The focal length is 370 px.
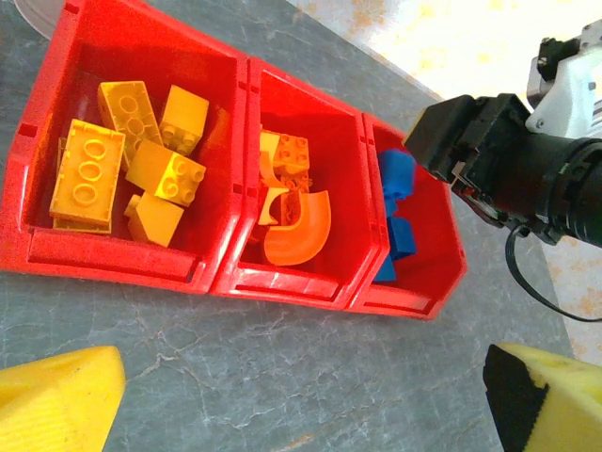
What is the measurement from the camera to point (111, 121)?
0.26m

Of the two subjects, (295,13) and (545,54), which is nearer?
(545,54)

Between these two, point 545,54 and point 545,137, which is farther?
point 545,54

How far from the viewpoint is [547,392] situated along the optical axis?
71mm

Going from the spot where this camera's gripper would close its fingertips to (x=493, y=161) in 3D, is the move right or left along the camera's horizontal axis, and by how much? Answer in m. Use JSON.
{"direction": "right", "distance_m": 0.131}

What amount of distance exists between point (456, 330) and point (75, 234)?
41.4 cm

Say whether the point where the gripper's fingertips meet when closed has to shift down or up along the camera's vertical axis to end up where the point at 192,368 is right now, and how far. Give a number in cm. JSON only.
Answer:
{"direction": "down", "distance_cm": 6.4}

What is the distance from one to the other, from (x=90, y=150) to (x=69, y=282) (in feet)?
0.28

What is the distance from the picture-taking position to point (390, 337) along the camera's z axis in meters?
0.38

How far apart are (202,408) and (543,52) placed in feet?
1.13

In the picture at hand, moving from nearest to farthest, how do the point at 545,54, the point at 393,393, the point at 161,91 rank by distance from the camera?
1. the point at 545,54
2. the point at 161,91
3. the point at 393,393

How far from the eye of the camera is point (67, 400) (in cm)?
7.4

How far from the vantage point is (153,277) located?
0.23 meters

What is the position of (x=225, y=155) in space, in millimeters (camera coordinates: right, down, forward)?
(-48, -48, 252)

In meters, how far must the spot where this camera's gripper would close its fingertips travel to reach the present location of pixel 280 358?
0.22

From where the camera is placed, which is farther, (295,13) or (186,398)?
(295,13)

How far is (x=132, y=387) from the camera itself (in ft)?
0.76

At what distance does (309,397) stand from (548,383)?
257mm

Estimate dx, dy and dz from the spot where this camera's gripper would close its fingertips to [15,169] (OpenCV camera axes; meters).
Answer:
(-0.133, -0.061, 0.079)

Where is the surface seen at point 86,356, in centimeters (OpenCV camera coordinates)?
(-4.8, 2.9, 8.3)

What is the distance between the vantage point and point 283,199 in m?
0.32

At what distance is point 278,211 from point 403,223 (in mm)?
153

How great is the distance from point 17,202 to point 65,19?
0.368ft

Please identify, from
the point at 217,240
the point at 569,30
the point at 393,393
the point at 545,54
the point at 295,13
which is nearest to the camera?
the point at 217,240

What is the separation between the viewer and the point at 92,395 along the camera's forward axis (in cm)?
8.2

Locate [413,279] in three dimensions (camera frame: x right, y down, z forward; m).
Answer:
(0.126, 0.056, 0.397)

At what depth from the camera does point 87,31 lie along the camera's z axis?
0.799 feet
